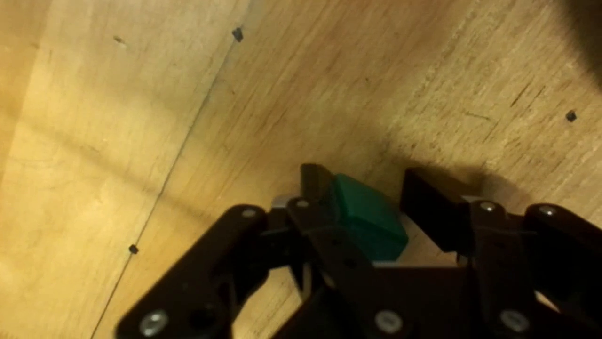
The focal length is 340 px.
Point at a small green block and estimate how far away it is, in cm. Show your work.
Position in the image: (367, 212)
Endpoints: (335, 174), (399, 255)
Size in pixels = √((399 - 335)² + (255 - 174)²) = 103 px
Physical size ≈ 4.5 cm
Depth = focal length · physical size / size in pixels = 340 · 4.5 / 103 = 14.9 cm
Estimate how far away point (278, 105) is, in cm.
16.6
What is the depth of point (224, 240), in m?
0.10
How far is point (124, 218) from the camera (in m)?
0.19
